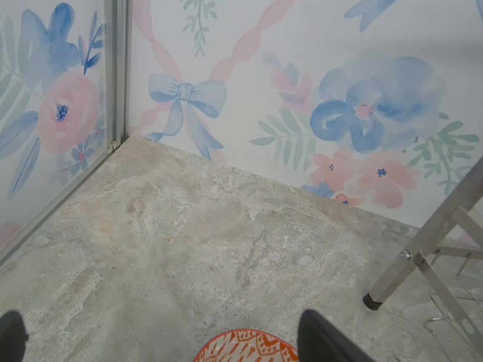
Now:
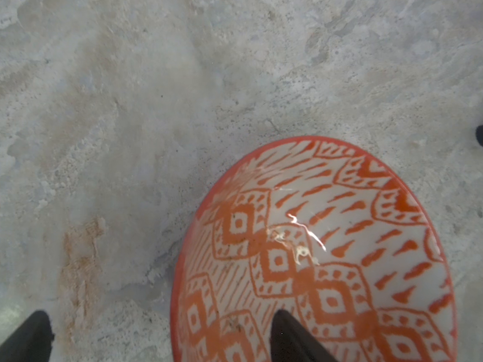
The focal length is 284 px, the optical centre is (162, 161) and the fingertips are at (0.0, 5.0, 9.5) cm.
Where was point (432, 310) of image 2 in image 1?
out of view
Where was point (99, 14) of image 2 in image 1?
[122, 293]
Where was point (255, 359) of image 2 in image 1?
out of view
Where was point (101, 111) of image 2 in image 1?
[130, 348]
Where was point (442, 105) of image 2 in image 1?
[332, 290]
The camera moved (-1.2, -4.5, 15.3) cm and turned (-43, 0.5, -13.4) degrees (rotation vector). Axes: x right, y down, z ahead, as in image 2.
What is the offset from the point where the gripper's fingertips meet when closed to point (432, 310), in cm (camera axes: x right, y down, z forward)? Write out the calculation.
Match in image 1: out of view, so can't triangulate
Estimated depth ≈ 11.7 cm
Right of the camera ≈ 11.2 cm
Down from the camera ≈ 5.8 cm
Offset = (right, down, depth) - fingertips = (11.2, 5.8, 11.7) - (0.0, 5.0, 9.5) = (11.2, 0.8, 2.2) cm
Between the fingers? no
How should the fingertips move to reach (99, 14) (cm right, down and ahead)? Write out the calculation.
Match in image 1: (122, 293)
Lens distortion: small, but non-square pixels can throw off triangulation
Estimated depth ≈ 15.5 cm
Right of the camera ≈ -3.4 cm
Down from the camera ≈ -7.5 cm
Offset = (right, down, depth) - fingertips = (-3.4, -7.5, 15.5) - (0.0, 5.0, 9.5) = (-3.4, -12.5, 6.0) cm
Between the fingers? no
